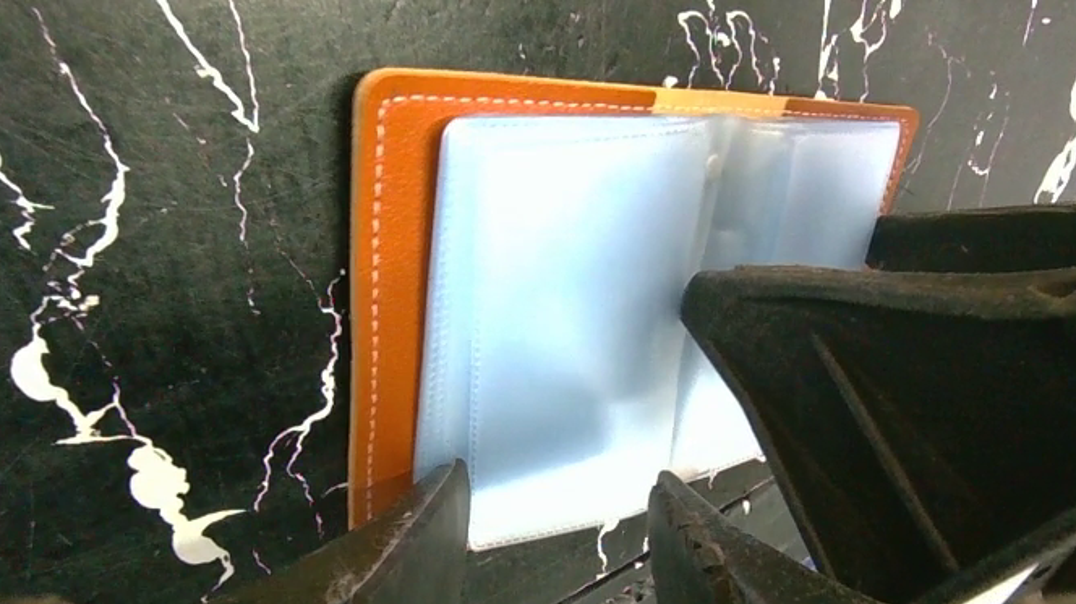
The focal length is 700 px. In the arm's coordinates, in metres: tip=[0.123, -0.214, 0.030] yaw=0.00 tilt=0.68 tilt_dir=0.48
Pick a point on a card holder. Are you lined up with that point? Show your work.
Card holder: at (577, 400)
Going straight down, the gripper lands at: (525, 453)
Error right in the image ≈ 0.013 m
Error up in the image ≈ 0.010 m
Image right, in the arm's axes = (cos(yaw), sin(yaw)) = (cos(0.00), sin(0.00)) = (1.000, 0.000)
Image up, in the arm's axes = (-sin(yaw), cos(yaw)) = (0.000, 1.000)
Move = error right × image right + error up × image up = 0.013 × (1.000, 0.000) + 0.010 × (0.000, 1.000) = (0.013, 0.010) m
Target = tip + move = (0.123, -0.214) + (0.013, 0.010) = (0.136, -0.204) m
Length of the move = √(0.013² + 0.010²) = 0.016 m
Lined up (within 0.02 m)? 0.016 < 0.02, so yes
